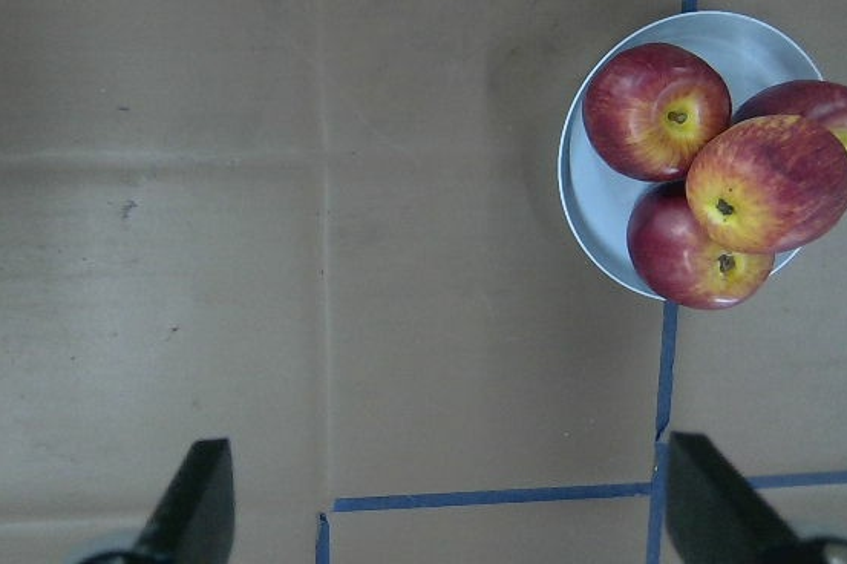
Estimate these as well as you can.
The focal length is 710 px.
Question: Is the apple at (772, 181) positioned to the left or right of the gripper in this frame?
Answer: right

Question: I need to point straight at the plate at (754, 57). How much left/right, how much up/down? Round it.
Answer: Shift it 22cm right and 12cm up.

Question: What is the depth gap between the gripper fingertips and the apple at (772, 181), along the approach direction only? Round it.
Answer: 19cm ahead.

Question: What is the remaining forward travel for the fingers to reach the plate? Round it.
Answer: 30cm.

